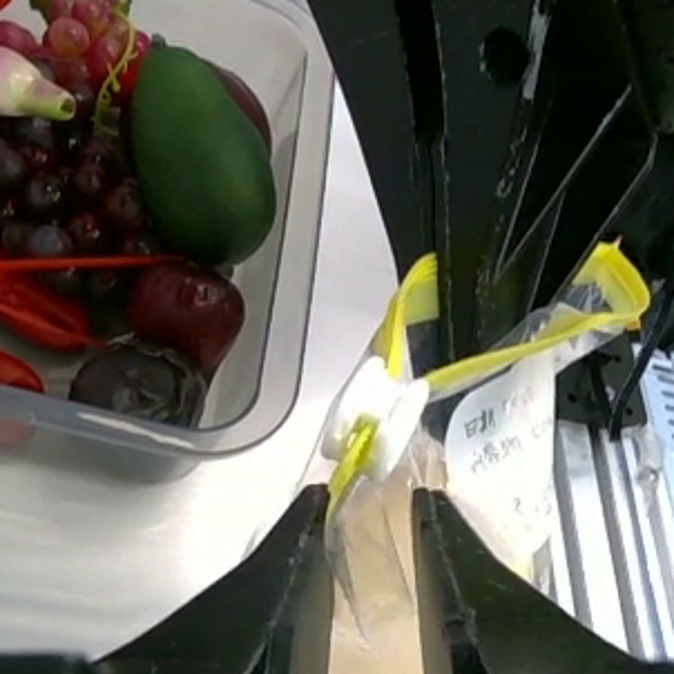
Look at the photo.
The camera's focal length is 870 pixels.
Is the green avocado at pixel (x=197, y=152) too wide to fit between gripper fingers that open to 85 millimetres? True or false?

False

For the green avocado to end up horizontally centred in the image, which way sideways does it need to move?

Right

